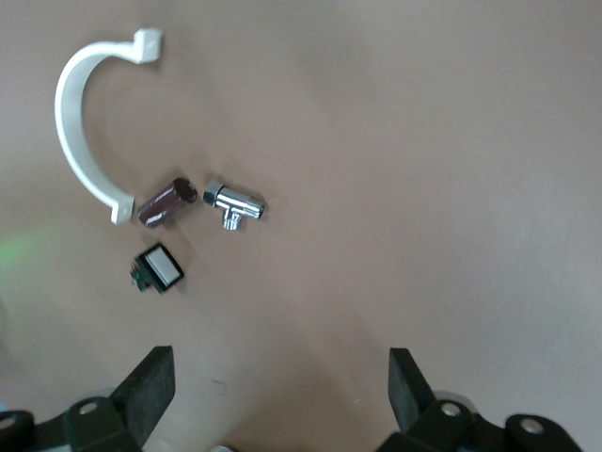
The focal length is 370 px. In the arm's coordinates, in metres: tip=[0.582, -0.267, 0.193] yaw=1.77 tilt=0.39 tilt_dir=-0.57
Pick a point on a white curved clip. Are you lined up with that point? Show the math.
White curved clip: at (71, 121)
Going straight down, the gripper lands at: (350, 222)
Gap right in the image ≈ -0.296 m
Gap up in the image ≈ 0.092 m
Image right, in the arm's axes = (cos(yaw), sin(yaw)) = (cos(1.77), sin(1.77)) = (-0.198, 0.980)
Image up, in the arm's axes = (-sin(yaw), cos(yaw)) = (-0.980, -0.198)
Move = gap right × image right + gap up × image up = -0.296 × (-0.198, 0.980) + 0.092 × (-0.980, -0.198) = (-0.032, -0.308) m
New position = tip + move = (0.582, -0.267) + (-0.032, -0.308) = (0.550, -0.575) m
Length of the move = √((-0.032)² + (-0.308)²) = 0.310 m
Lined up (within 0.02 m)? 0.310 ≥ 0.02, so no
